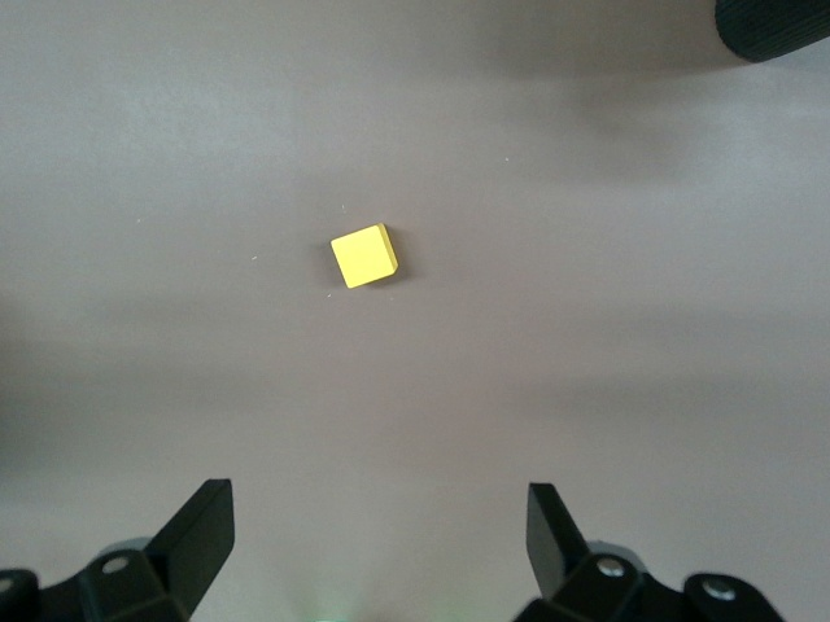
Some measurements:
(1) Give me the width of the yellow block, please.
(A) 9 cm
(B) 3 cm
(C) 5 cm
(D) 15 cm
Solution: C
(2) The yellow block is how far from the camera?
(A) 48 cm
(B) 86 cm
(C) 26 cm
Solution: A
